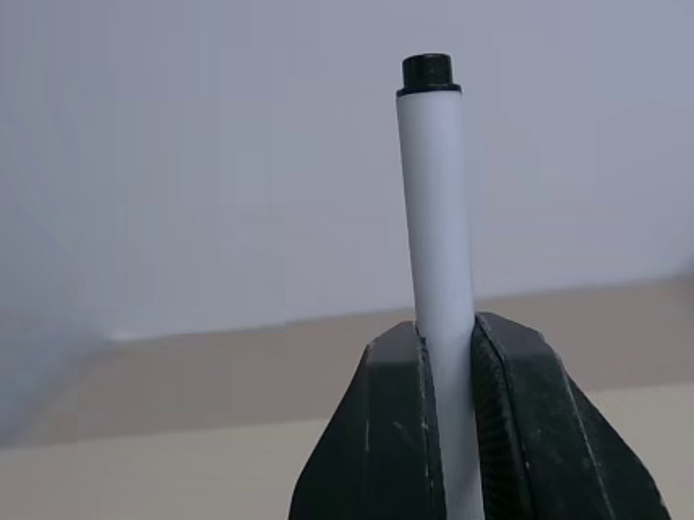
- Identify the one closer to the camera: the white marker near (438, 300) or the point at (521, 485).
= point at (521, 485)
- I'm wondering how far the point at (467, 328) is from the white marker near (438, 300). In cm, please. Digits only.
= 0.6
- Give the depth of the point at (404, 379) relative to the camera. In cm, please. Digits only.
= 7.7
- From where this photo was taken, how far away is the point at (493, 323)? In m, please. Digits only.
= 0.090
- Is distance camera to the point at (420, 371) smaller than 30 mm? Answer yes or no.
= No.
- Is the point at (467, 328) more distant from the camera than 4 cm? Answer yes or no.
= Yes.
